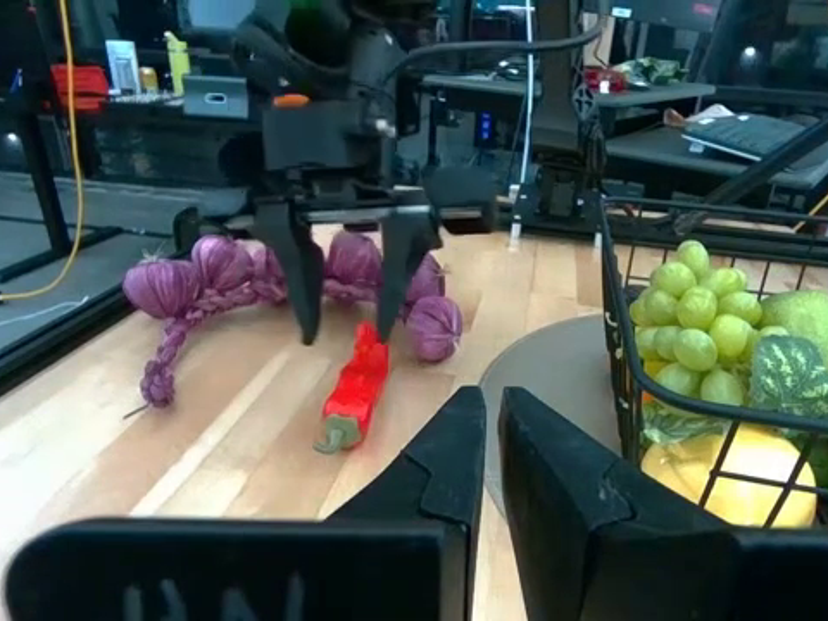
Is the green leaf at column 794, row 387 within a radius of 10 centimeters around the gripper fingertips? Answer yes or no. No
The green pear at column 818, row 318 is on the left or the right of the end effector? right
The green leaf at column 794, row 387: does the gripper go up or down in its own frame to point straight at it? down
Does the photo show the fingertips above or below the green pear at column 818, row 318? Below
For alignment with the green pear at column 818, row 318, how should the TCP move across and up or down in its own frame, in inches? right 7.4 and down 1.8
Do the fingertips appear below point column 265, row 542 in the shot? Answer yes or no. No
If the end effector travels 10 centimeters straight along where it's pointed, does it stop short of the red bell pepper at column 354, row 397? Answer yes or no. Yes
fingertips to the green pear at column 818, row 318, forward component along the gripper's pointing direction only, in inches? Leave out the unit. 7.0
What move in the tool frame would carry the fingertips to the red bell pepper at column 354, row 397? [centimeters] left 6.9, down 12.4 and forward 23.2
